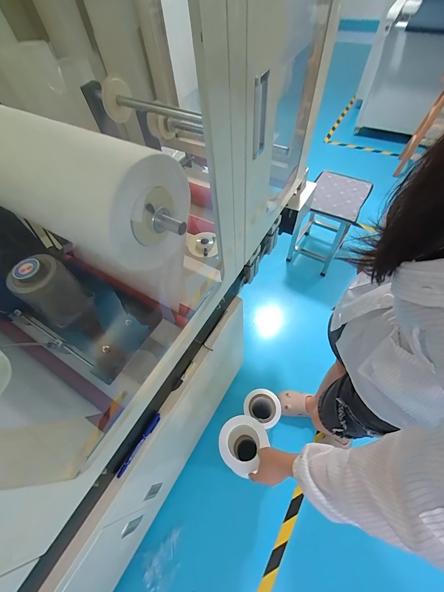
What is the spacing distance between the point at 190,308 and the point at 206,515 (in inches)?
36.65

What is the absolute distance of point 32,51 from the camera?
46.3cm

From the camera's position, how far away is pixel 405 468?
0.817 feet

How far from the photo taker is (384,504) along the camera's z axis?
0.917ft

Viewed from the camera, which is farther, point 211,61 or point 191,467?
point 191,467

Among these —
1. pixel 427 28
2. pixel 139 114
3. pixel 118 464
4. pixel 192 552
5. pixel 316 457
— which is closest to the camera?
pixel 316 457

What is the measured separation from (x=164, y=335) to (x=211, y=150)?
37.2 centimetres

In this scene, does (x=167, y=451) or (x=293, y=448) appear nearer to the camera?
(x=167, y=451)

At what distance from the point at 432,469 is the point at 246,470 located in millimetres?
469

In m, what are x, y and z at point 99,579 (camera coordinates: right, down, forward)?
(-0.376, 0.868, 0.776)

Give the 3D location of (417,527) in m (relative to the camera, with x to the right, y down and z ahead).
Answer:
(0.189, 0.223, 0.244)

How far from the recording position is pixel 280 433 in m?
1.093

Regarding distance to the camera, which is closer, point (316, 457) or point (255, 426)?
point (316, 457)

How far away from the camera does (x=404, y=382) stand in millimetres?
403

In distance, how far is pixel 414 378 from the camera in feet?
1.249

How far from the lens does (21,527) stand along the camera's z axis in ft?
1.157

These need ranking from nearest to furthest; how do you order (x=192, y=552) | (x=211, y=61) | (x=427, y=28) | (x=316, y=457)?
(x=211, y=61), (x=316, y=457), (x=192, y=552), (x=427, y=28)

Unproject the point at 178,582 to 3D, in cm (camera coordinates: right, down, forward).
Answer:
(-15.2, 100.2, 88.5)

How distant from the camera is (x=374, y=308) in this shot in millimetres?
425

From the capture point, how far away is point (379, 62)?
1935mm

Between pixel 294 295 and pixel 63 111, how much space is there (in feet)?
4.547

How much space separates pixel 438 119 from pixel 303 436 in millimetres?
2094

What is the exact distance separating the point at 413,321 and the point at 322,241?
1.475 metres
